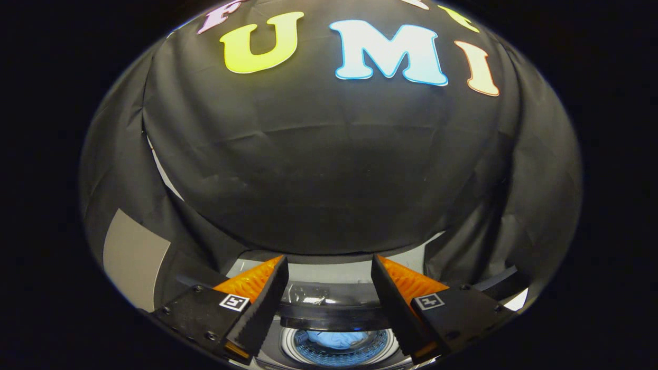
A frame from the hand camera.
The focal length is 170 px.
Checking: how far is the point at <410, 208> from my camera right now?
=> 70.4 centimeters
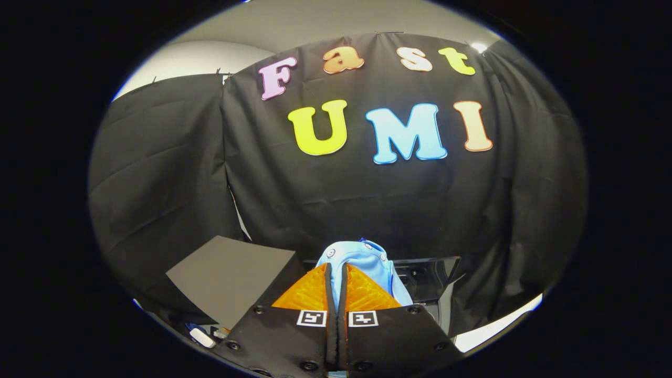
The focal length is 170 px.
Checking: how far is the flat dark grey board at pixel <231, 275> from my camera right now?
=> 32.4 centimeters
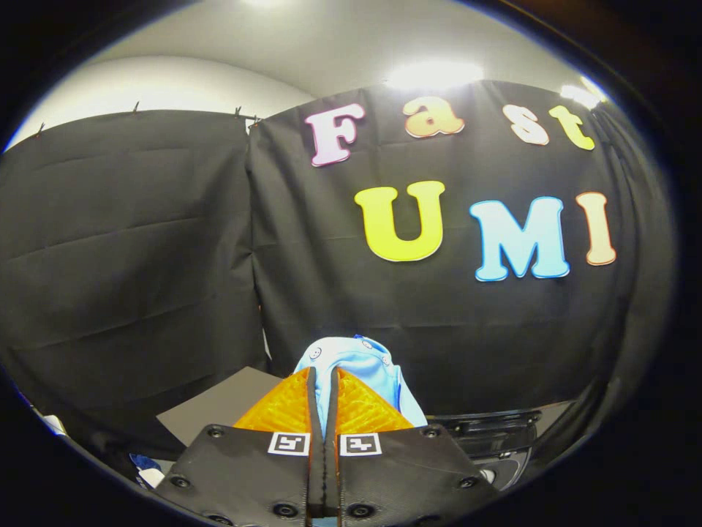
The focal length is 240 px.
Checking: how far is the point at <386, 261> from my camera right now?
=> 85.6 centimeters
